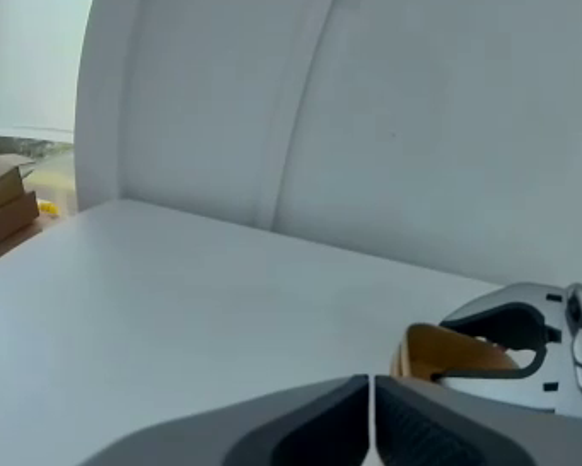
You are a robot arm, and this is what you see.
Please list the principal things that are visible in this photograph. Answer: The photograph shows a white surface, pale wall panels, dark gripper fingers, a hollow tan object, a white and black object, and brown cardboard at the left edge.
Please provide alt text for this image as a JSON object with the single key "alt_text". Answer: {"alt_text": "A mostly empty white surface beside pale panels, with dark gripper fingers at the bottom and a tan object and a white and black object at the right."}
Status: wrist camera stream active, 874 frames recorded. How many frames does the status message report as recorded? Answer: The status message reports 874 frames recorded.
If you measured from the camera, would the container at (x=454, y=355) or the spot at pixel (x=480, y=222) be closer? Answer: Closer: the container at (x=454, y=355)
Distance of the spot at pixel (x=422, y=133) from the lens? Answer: I'd say 411mm.
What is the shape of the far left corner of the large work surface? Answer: The far left corner of the work surface is rounded.
